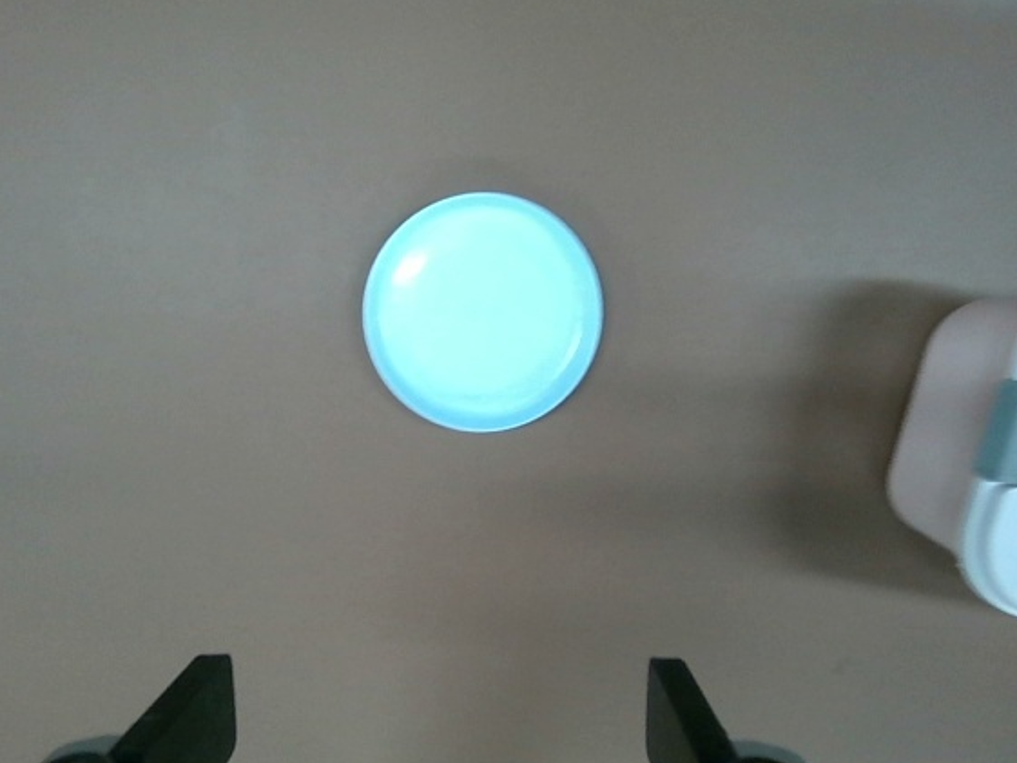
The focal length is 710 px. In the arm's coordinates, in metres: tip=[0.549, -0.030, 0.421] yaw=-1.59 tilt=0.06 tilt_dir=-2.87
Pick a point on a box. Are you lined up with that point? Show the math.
Box: pixel (1005, 461)
Going straight down, the gripper lands at: (463, 431)
Gap right in the picture ~ 0.342 m
Gap up in the picture ~ -0.004 m
Picture right, in the arm's axes = (cos(yaw), sin(yaw)) = (cos(-1.59), sin(-1.59)) = (-0.019, -1.000)
Picture up, in the arm's axes = (-sin(yaw), cos(yaw)) = (1.000, -0.019)
Move = gap right * picture right + gap up * picture up = 0.342 * (-0.019, -1.000) + (-0.004) * (1.000, -0.019) = (-0.010, -0.342) m
Target = tip + move = (0.549, -0.030) + (-0.010, -0.342) = (0.539, -0.372) m
Distance to move = sqrt((-0.010)**2 + (-0.342)**2) = 0.342 m
Lined up (within 0.02 m)? 0.342 >= 0.02, so no
